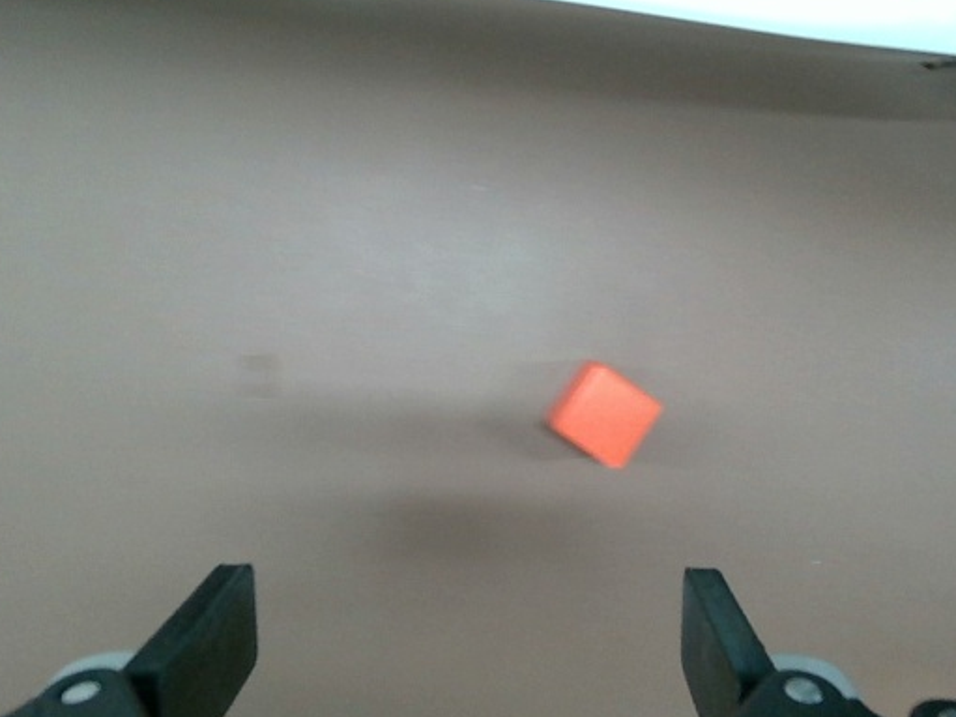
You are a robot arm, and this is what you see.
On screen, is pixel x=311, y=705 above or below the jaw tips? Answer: below
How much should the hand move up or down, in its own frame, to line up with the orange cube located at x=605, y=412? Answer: down 29 millimetres
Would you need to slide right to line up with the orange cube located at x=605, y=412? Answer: yes
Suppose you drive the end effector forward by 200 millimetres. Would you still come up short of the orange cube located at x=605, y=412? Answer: yes
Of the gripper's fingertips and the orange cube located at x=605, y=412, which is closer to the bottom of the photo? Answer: the gripper's fingertips
